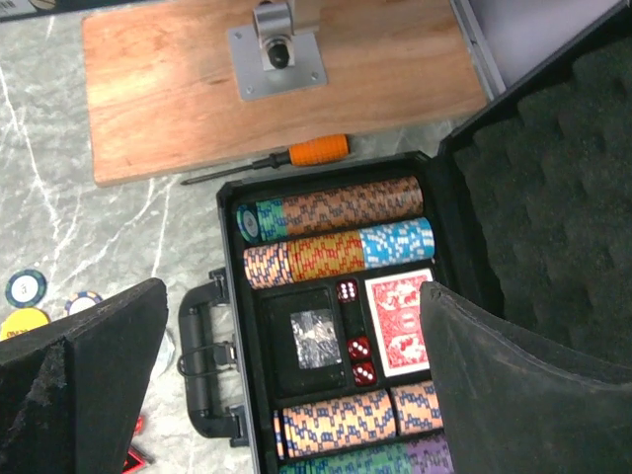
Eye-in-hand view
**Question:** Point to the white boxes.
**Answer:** I can't tell, because I don't see any white boxes.

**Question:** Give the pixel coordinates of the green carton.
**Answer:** I don't see the green carton anywhere in the frame.

